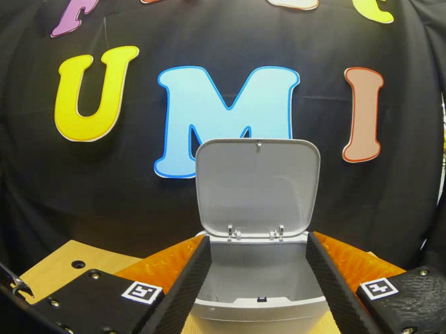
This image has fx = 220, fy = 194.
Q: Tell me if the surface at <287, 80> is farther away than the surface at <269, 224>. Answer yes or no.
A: yes
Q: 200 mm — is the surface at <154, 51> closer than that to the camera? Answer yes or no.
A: no
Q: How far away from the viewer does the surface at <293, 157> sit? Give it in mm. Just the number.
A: 314
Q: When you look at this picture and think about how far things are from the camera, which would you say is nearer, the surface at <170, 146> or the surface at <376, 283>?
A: surface at <376, 283>
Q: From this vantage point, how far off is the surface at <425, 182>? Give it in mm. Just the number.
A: 498
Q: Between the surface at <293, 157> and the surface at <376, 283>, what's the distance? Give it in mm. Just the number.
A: 269
